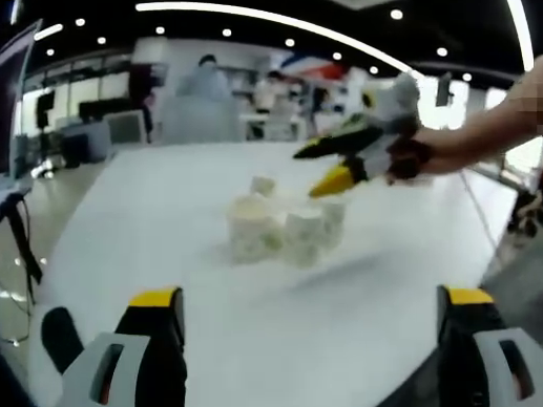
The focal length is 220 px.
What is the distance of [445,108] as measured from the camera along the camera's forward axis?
147.1 cm

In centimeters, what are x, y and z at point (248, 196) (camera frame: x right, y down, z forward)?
(-3.7, -1.1, 36.0)

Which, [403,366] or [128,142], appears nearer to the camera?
[403,366]

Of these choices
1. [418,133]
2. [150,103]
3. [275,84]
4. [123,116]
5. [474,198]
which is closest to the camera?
[418,133]

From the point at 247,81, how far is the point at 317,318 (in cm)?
526.3

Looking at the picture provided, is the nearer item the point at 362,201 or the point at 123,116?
the point at 362,201

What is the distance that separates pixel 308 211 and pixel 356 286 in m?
0.134

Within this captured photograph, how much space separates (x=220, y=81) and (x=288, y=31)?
356.4 centimetres

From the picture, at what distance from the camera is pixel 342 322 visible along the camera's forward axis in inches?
9.31

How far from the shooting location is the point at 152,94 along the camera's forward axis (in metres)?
2.452

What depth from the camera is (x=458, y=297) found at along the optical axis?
73 millimetres

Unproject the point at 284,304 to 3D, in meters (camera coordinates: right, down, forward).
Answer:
(0.013, 0.129, 0.265)

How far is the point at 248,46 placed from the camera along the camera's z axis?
4.228 m

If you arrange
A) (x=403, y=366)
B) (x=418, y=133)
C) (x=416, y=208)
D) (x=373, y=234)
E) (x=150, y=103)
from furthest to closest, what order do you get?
(x=150, y=103) > (x=416, y=208) > (x=373, y=234) > (x=418, y=133) > (x=403, y=366)

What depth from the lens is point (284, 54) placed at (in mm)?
4576

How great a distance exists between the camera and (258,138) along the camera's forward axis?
2.909 m

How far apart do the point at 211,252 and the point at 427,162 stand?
34.5 centimetres

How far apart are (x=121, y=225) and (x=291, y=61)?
5.630 metres

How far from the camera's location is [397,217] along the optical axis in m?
0.499

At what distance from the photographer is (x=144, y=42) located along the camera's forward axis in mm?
3326

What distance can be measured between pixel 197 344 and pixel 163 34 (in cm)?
549.5

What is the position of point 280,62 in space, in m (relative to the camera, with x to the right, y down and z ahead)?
(0.119, -3.405, 4.650)
